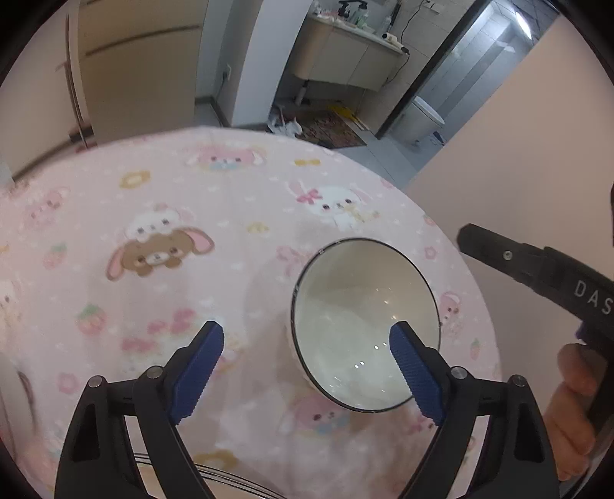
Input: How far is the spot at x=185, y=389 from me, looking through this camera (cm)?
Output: 6.5
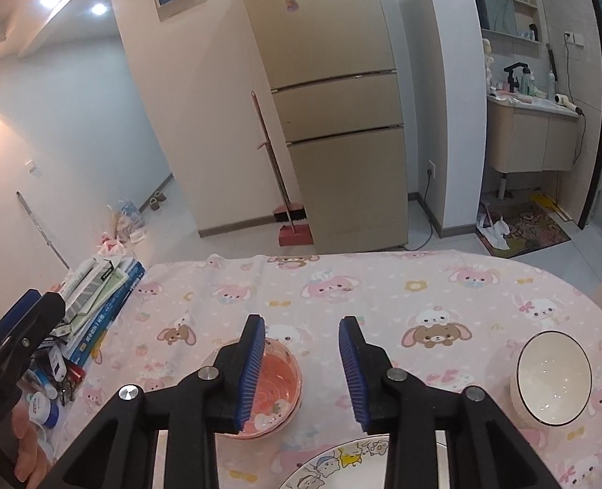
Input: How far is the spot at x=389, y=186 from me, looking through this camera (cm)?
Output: 122.1
